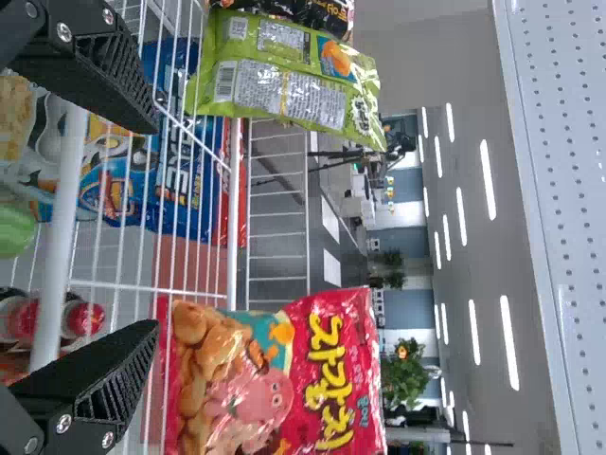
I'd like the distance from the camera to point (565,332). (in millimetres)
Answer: 373 mm
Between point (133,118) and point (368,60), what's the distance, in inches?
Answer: 17.5 in
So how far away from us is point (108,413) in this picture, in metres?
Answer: 0.119 m
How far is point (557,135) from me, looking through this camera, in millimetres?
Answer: 411 mm
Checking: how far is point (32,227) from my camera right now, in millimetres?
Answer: 442 mm
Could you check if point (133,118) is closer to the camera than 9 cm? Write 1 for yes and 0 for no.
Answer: 0
